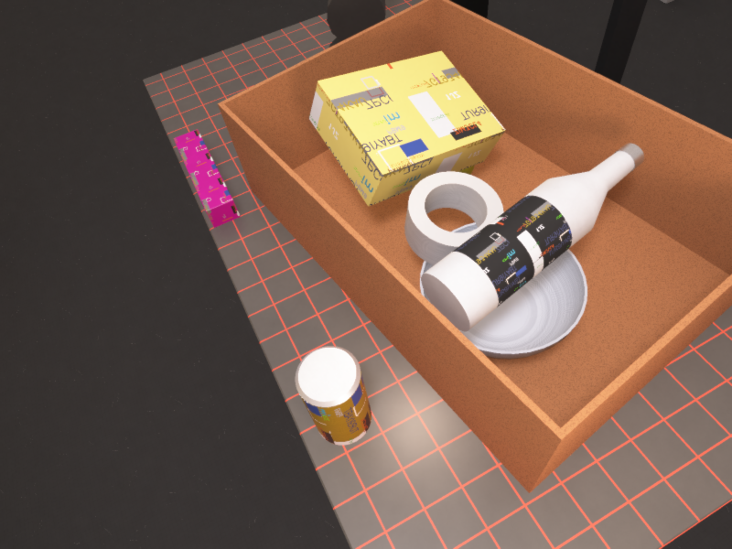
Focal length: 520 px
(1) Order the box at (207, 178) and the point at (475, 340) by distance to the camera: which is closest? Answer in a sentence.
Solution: The point at (475, 340) is closer to the camera.
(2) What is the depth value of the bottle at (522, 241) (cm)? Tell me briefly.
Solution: Roughly 53.5 centimetres.
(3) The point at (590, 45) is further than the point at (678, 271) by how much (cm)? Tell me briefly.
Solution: About 169.4 centimetres further away.
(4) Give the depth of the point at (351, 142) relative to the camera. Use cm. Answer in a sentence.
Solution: I'd estimate 64.3 centimetres.
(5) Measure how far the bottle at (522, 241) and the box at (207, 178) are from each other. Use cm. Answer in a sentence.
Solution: They're about 52.0 centimetres apart.
